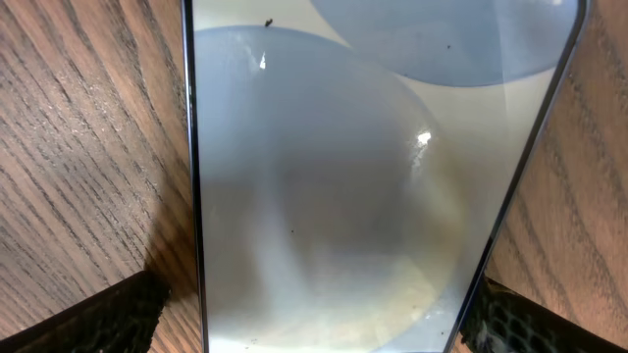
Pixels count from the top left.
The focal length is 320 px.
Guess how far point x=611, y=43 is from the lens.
2.8 in.
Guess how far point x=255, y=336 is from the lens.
4.0 in.
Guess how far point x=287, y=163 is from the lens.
3.1 in.
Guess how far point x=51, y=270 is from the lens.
3.7 in.
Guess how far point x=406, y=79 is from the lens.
2.9 in.
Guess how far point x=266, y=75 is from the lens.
2.8 in.
